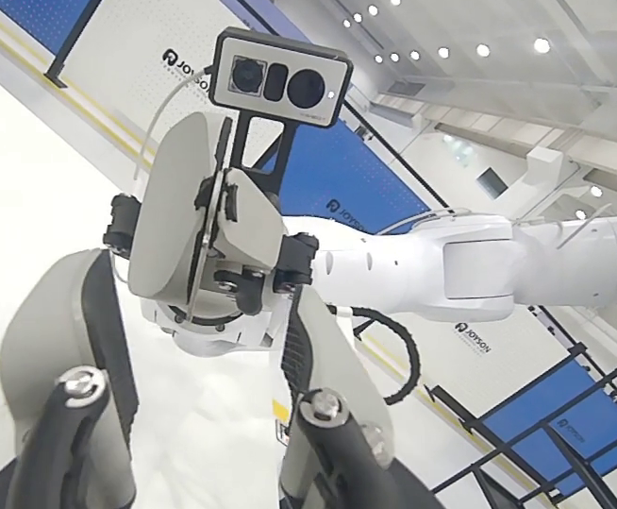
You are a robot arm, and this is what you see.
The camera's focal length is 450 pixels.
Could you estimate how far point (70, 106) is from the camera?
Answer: approximately 2.69 m
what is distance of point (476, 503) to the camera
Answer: approximately 3.00 m
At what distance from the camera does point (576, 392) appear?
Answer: approximately 4.20 m
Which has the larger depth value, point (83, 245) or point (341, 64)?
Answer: point (83, 245)
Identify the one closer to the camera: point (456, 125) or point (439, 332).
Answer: point (439, 332)
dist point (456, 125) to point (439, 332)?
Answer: approximately 4.06 m
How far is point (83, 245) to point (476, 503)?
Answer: approximately 3.30 m
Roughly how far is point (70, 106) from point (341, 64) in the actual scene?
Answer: approximately 2.97 m
